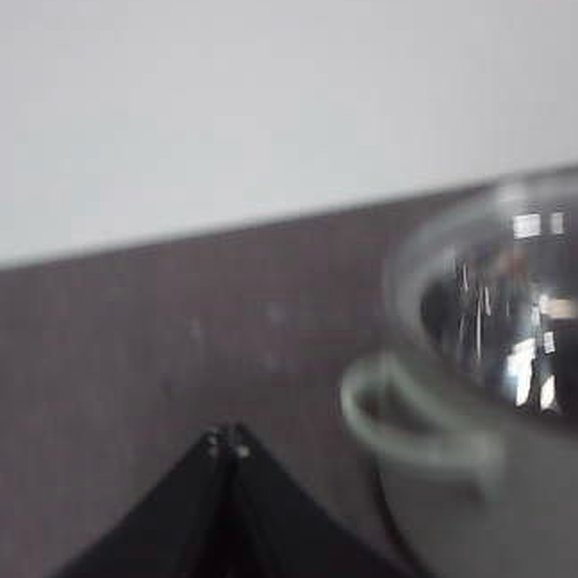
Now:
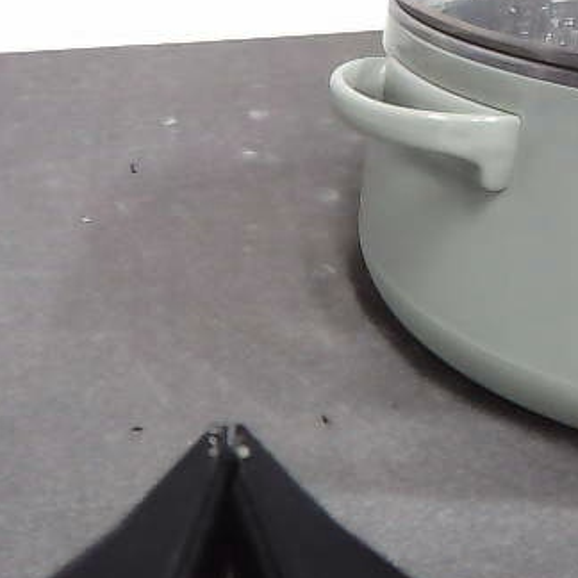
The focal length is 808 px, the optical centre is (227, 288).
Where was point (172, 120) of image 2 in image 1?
[197, 329]
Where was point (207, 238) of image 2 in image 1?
hidden
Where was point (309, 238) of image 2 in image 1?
[334, 464]
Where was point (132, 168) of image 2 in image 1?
[166, 389]
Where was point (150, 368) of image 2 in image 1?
out of view
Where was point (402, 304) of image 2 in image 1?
[423, 565]
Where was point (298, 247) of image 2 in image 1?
[325, 476]
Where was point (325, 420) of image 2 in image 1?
out of view
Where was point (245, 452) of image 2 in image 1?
on the gripper
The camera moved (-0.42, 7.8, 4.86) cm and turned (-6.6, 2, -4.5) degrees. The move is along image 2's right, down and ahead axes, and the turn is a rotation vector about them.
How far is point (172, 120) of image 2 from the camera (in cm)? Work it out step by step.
Match in image 1: (197, 329)
Lens distortion: small
Without the rotation = (197, 329) rotated by (6.6, -2, 4.5) degrees = (169, 232)
Parallax in y = 232 - 120 = 112 px
Pixels from centre = 232 - 288 = -56 px
Depth = (focal length · move down - pixels from centre · move ahead) / parallax = (808 · 7.8 - (-56) · 4.86) / 112 = (6302.4 - (-272.16)) / 112 = 6574.56 / 112 = 58.7 cm
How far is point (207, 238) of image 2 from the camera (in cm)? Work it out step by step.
Match in image 1: hidden, so can't triangulate
Depth ≈ 43.4 cm
